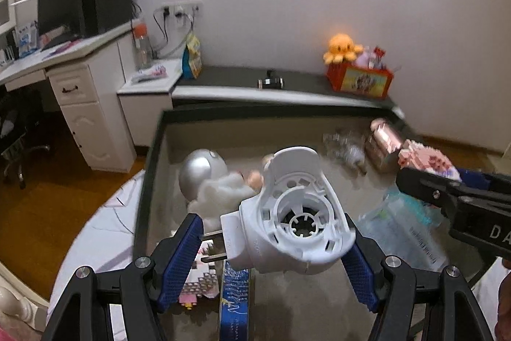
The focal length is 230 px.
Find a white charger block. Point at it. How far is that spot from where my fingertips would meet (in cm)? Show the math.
Where the fingertips would meet: pixel (265, 216), depth ≈ 13.1 cm
White charger block: pixel (294, 226), depth ≈ 9.6 cm
Forward = object depth − fingertip depth = 9.6 − 13.1 = -3.5 cm
Right of the fingertips ≈ 1.3 cm
Down from the fingertips ≈ -0.4 cm
Total distance = √(forward² + right² + down²) = √((-3.5)² + 1.3² + (-0.4)²) = 3.8 cm
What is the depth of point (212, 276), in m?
0.131
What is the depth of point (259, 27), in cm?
106.3
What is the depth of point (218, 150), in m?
0.241
